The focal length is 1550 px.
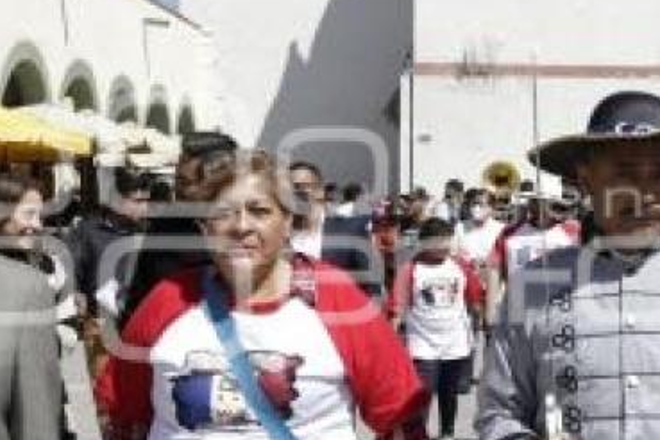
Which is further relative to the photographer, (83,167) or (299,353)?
(83,167)

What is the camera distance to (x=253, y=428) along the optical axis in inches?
135

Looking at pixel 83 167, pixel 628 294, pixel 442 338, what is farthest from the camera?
pixel 83 167

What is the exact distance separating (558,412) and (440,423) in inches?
275

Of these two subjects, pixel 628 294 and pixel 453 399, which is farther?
pixel 453 399

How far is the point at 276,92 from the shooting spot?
38.1 meters

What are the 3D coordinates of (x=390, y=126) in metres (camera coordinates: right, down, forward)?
(1.48, -2.28, 37.74)

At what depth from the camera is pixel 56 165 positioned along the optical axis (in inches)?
967

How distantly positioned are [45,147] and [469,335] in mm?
8870

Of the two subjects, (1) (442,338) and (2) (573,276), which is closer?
(2) (573,276)

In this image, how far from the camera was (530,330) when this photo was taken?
137 inches

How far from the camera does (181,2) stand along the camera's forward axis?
126 feet

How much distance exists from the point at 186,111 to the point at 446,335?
26.9 metres

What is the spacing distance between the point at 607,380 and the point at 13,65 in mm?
21162

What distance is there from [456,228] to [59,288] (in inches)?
314

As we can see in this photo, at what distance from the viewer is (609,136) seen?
3370mm

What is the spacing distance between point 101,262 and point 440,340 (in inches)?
102

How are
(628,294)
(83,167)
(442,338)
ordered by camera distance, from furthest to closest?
1. (83,167)
2. (442,338)
3. (628,294)

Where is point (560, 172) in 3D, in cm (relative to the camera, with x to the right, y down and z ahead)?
(57, -12, 377)

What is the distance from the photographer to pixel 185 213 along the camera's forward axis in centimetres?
398

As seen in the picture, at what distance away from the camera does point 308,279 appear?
11.9 feet

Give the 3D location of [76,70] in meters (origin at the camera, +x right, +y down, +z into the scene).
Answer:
(-4.31, -2.55, 26.96)

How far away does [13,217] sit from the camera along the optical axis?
6.89 meters
